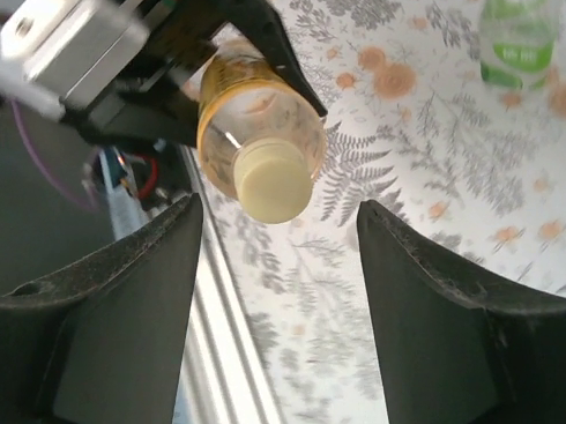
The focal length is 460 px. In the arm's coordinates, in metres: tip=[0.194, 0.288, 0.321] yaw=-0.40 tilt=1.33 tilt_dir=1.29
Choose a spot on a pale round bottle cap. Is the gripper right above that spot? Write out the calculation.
Pale round bottle cap: at (273, 180)
Where the gripper would land: (426, 303)
Gap right in the image ≈ -0.012 m
Gap up in the image ≈ 0.018 m
Image right, in the arm's axes = (cos(yaw), sin(yaw)) = (cos(-0.40), sin(-0.40)) = (0.921, -0.389)
Image up, in the arm's axes = (-sin(yaw), cos(yaw)) = (0.389, 0.921)
Move = gap right * image right + gap up * image up = -0.012 * (0.921, -0.389) + 0.018 * (0.389, 0.921) = (-0.004, 0.021) m
New position = tip + move = (0.194, 0.288) + (-0.004, 0.021) = (0.190, 0.309) m
Length of the move = sqrt((-0.004)^2 + 0.021^2) = 0.021 m
Lined up (within 0.02 m)? 0.021 >= 0.02, so no
